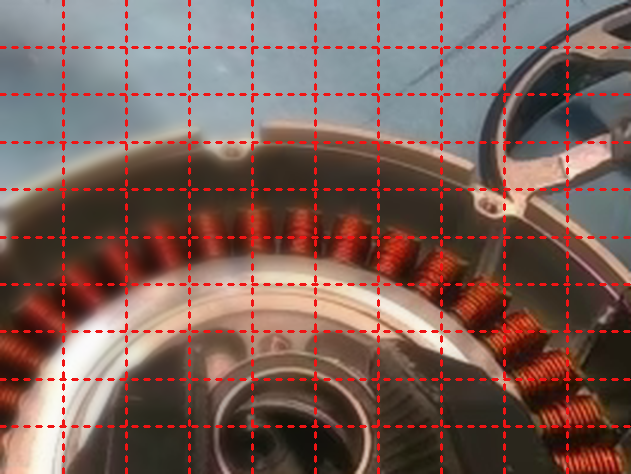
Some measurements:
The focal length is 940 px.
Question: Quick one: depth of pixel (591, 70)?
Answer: 17.6 cm

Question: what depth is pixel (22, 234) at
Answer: 11.7 cm

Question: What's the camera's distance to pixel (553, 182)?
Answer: 14.6 cm

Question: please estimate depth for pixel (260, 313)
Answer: 11.7 cm

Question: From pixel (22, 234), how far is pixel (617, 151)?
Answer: 7.5 cm

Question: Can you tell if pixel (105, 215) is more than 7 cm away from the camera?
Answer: yes

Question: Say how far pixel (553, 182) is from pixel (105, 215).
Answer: 6.7 cm

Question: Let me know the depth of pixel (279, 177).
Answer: 12.8 cm

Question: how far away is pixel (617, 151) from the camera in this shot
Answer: 12.1 cm

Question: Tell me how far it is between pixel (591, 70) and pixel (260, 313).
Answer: 9.0 cm

